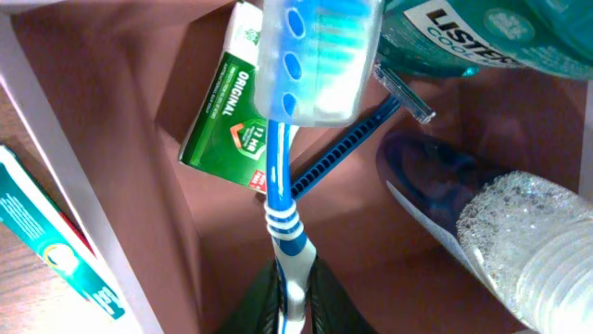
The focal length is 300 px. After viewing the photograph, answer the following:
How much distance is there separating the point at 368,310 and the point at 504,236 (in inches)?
4.57

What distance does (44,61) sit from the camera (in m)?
0.098

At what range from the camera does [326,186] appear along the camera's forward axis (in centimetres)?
20.4

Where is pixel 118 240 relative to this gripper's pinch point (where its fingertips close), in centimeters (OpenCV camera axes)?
(-6.7, -0.6, 1.7)

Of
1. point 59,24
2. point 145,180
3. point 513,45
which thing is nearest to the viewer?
point 513,45

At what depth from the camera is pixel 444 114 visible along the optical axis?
19.5 centimetres

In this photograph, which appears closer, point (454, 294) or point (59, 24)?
point (59, 24)

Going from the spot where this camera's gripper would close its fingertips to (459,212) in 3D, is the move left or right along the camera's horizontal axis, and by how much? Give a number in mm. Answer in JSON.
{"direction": "right", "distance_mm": 63}

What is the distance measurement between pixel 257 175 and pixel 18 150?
0.477 ft

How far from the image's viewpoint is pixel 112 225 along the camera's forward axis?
112mm

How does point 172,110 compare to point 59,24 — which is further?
point 172,110

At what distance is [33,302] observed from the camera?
0.209 m

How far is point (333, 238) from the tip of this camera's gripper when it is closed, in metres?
0.126

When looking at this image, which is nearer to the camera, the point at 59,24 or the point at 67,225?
the point at 59,24

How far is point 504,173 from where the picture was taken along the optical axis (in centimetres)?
11.1

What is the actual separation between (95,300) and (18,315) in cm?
6.4

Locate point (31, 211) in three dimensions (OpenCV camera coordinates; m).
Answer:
(-0.160, 0.027, 0.180)

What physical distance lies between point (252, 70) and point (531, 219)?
5.04 inches

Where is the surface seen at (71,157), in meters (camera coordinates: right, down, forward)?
(-0.076, -0.004, 0.101)

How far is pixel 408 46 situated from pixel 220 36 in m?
0.103

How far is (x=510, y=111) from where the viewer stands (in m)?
0.156

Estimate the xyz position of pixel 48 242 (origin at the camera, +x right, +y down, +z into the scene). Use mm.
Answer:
(-156, 47, 186)

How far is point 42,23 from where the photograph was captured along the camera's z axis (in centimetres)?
9.8

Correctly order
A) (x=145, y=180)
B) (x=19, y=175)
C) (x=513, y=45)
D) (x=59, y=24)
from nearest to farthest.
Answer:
(x=513, y=45) < (x=59, y=24) < (x=145, y=180) < (x=19, y=175)

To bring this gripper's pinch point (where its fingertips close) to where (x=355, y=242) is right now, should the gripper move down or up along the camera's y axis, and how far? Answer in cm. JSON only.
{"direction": "down", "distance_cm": 2.1}

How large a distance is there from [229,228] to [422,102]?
0.146 metres

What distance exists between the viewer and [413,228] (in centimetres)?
22.0
